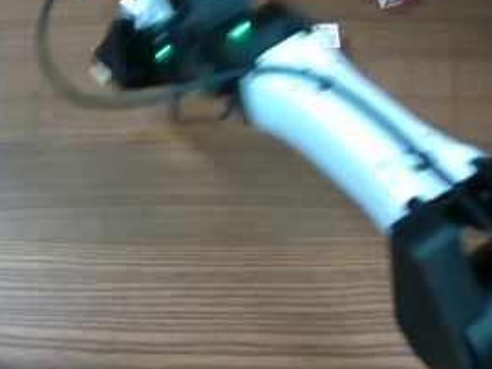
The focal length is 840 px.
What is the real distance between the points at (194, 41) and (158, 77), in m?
0.087
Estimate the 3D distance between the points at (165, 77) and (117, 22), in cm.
6.7
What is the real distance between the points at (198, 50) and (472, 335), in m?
0.296
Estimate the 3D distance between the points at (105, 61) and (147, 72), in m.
0.090
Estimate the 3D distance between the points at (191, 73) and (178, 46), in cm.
2.8
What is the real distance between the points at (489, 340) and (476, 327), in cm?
1.1
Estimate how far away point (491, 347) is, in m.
0.494
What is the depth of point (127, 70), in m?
0.756
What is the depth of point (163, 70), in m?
0.753
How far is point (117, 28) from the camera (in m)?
0.748
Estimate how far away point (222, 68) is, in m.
0.621
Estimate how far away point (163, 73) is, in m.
0.761
